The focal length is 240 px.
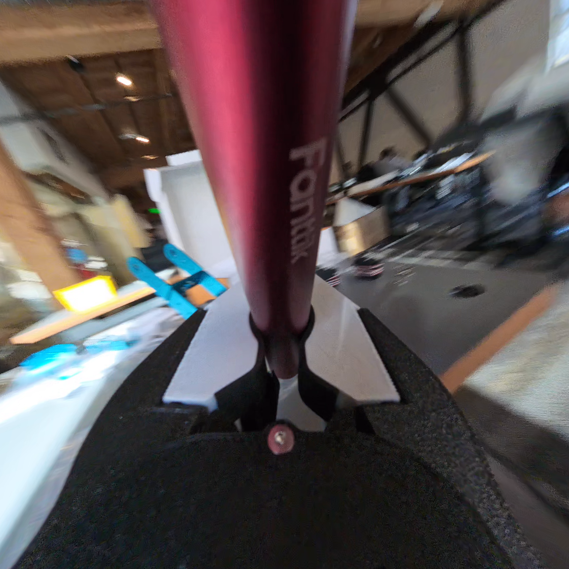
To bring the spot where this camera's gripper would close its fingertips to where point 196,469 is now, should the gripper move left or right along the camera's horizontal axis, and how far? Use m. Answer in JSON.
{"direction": "left", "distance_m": 0.017}

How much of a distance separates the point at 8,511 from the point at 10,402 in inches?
14.37

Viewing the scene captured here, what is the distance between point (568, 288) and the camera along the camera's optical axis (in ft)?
4.447

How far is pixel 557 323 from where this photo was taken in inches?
44.97

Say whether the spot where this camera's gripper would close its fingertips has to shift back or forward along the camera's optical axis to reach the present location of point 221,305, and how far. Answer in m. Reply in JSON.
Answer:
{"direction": "back", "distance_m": 0.056}

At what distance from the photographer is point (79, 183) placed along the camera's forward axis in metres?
4.427

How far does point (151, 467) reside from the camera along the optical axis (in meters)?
0.047

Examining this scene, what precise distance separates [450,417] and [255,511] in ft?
0.165

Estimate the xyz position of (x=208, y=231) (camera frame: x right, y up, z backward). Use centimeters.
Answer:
(-21.8, 15.3, -68.3)

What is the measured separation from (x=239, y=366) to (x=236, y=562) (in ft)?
0.131

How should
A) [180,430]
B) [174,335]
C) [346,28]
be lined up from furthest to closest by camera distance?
[174,335] → [180,430] → [346,28]

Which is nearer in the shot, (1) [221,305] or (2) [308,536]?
(2) [308,536]

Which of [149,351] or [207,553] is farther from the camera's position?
[149,351]

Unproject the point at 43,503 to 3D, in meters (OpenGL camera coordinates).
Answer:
(-0.229, -0.207, -0.227)

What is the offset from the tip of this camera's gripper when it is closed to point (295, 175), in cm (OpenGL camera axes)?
(0.2, 0.2, 11.8)

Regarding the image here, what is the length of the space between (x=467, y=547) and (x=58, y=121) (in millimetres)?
6245

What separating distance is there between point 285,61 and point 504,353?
1501 mm

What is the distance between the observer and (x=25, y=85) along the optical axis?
3160mm

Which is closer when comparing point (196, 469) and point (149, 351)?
point (196, 469)

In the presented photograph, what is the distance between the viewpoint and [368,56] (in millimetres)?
4932

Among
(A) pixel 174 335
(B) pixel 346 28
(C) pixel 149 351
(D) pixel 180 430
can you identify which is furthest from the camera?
(C) pixel 149 351

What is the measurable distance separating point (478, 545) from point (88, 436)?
0.079 metres

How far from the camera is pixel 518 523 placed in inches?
6.55

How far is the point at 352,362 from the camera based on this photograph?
0.240ft

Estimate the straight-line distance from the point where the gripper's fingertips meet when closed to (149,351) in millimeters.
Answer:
447

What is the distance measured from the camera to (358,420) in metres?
0.060

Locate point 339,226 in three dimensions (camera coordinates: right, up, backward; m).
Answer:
(0.728, 0.763, -3.161)
